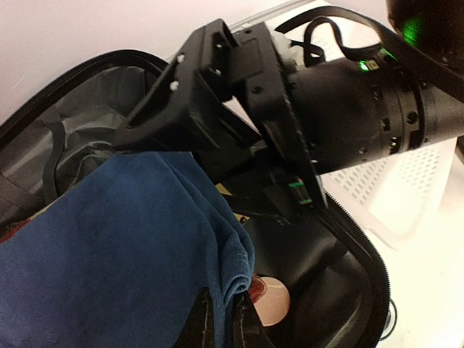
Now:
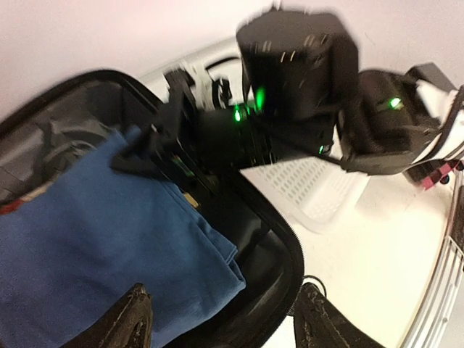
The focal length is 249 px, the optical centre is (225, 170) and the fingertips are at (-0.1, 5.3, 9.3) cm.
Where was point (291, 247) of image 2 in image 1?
[373, 272]
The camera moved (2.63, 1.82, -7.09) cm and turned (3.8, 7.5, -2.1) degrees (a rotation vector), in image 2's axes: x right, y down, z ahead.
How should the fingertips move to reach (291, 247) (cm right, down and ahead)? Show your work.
In image 1: (373, 272)
Lens distortion: too large to triangulate
Estimated depth ≈ 24.3 cm
Right of the camera ≈ 6.7 cm
Down from the camera ≈ 8.0 cm
Offset = (right, down, depth) - fingertips = (6.7, 8.0, 24.3) - (-0.1, 5.3, 9.3) = (6.8, 2.7, 15.0) cm
Is that point where the fingertips would close? no
